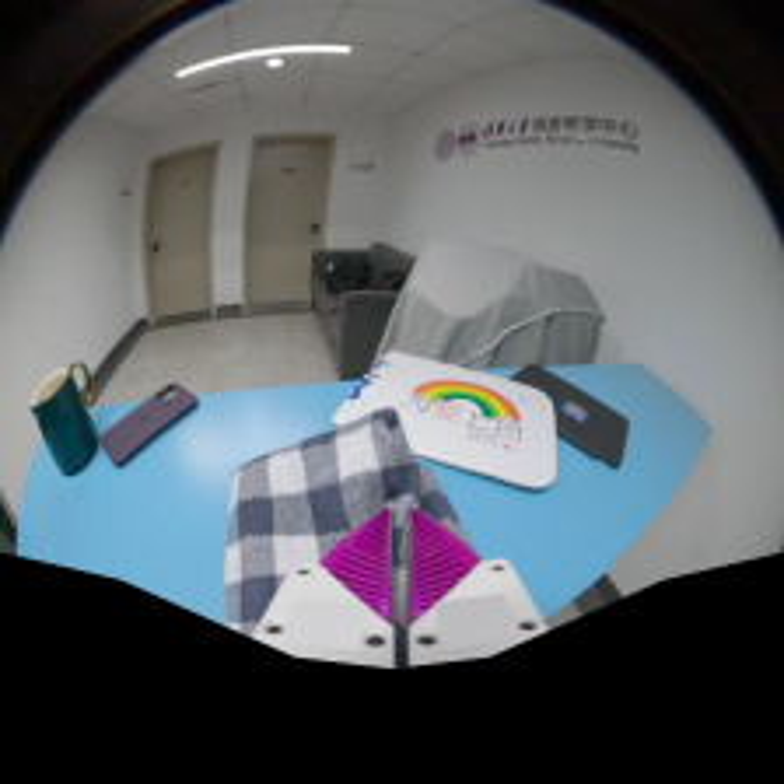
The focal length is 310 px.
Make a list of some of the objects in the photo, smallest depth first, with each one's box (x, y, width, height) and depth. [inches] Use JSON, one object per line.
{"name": "purple smartphone", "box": [102, 385, 98, 81], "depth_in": 11.4}
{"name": "white drawing board", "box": [332, 350, 224, 140], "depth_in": 16.0}
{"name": "black laptop", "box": [511, 364, 119, 105], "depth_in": 17.0}
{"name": "gray fabric cover", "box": [378, 242, 228, 126], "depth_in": 31.7}
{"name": "gray sofa", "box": [312, 242, 101, 136], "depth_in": 66.6}
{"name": "beige door", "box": [147, 147, 70, 171], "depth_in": 84.2}
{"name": "black bag", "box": [322, 259, 49, 35], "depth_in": 98.7}
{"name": "beige door", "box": [245, 140, 87, 168], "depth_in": 106.1}

